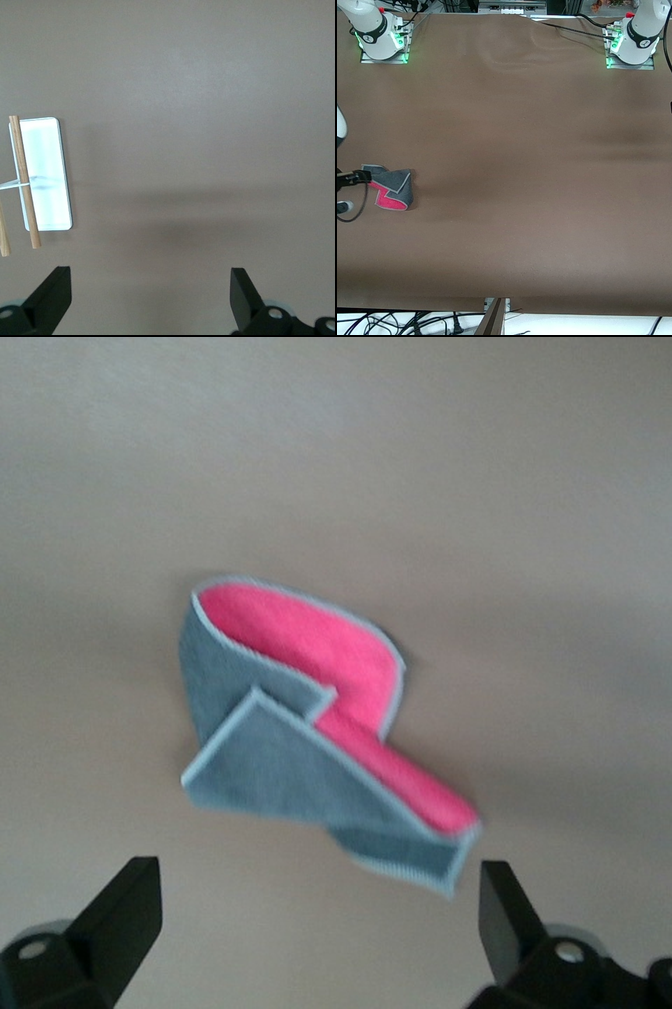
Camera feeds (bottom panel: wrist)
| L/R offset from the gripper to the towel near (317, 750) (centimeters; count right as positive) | -1.4 |
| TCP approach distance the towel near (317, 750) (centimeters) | 15.3 |
